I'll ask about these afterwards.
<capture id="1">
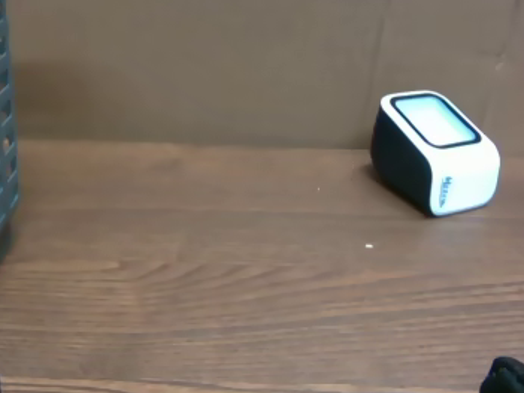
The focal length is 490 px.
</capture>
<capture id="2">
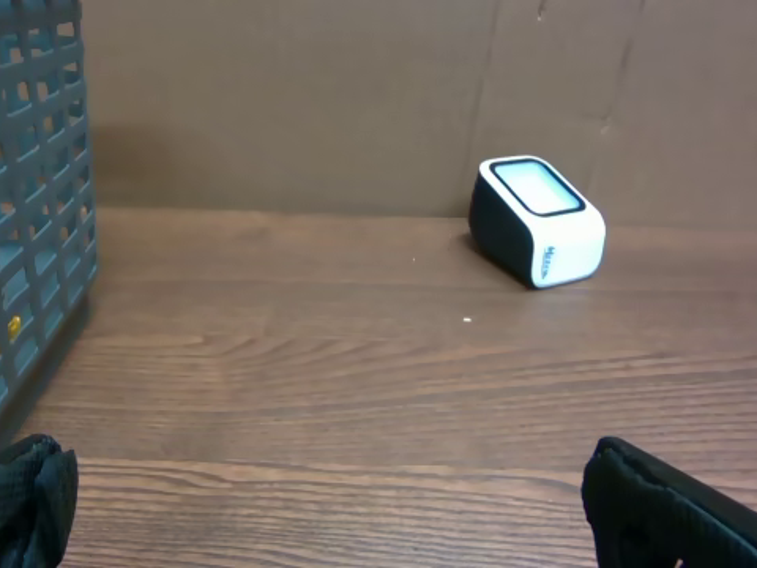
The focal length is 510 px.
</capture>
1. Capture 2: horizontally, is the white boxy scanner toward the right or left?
right
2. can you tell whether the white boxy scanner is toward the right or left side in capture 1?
right
